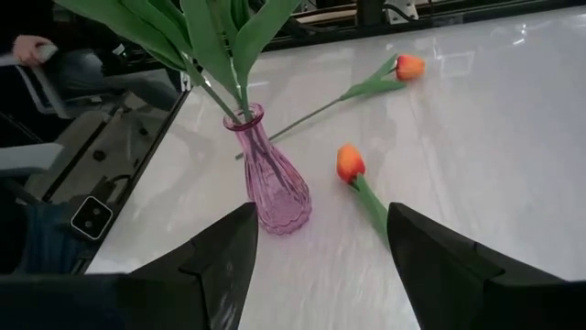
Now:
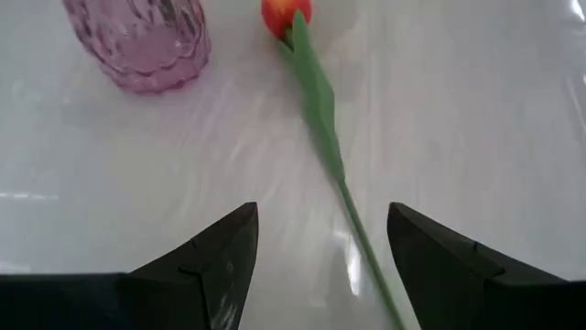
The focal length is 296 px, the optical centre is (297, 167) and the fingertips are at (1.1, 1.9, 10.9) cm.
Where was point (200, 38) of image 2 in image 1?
[308, 200]
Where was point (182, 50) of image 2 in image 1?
[301, 209]
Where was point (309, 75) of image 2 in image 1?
[370, 201]
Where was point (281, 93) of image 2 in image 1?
[357, 215]
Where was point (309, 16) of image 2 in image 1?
[363, 171]
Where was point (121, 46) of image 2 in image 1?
[273, 214]
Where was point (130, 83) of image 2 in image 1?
[276, 231]
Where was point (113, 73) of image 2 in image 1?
[268, 228]
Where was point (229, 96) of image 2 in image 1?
[327, 224]
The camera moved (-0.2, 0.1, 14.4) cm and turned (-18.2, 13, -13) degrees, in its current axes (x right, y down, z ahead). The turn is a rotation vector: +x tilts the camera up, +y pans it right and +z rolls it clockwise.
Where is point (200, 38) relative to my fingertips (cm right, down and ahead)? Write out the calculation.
Same point in image 1: (308, 200)
Lens distortion: small
Without the rotation = (308, 200) rotated by (18.2, -13, 13) degrees = (243, 99)
Parallax in y = 99 - 38 = 61 px
Pixels from centre = 99 - 167 = -68 px
Depth = (focal length · move down - pixels from centre · move ahead) / parallax = (296 · 0.1 - (-68) · 14.4) / 61 = (29.6 - (-979.2)) / 61 = 1008.8 / 61 = 16.5 cm
Right of the camera = (x - centre x) · depth / focal length = (200 - 297) · 16.5 / 296 = -5.4 cm
Down from the camera = (y - centre y) · depth / focal length = (38 - 167) · 16.5 / 296 = -7.2 cm
From the fingertips = (right, down, depth) - fingertips = (-5.4, -7.2, 16.5) - (1.1, 1.9, 10.9) = (-6.5, -9.1, 5.6) cm
Would the fingertips close on that exact spot? no
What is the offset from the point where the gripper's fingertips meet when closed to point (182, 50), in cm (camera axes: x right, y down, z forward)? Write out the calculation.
Same point in image 1: (301, 209)
Lens distortion: small
Without the rotation = (301, 209) rotated by (18.2, -13, 13) degrees = (234, 106)
Parallax in y = 106 - 50 = 56 px
Pixels from centre = 106 - 167 = -61 px
Depth = (focal length · move down - pixels from centre · move ahead) / parallax = (296 · 0.1 - (-61) · 14.4) / 56 = (29.6 - (-878.4)) / 56 = 908 / 56 = 16.2 cm
Right of the camera = (x - centre x) · depth / focal length = (182 - 297) · 16.2 / 296 = -6.3 cm
Down from the camera = (y - centre y) · depth / focal length = (50 - 167) · 16.2 / 296 = -6.4 cm
From the fingertips = (right, down, depth) - fingertips = (-6.3, -6.4, 16.2) - (1.1, 1.9, 10.9) = (-7.4, -8.3, 5.3) cm
Would the fingertips close on that exact spot? no
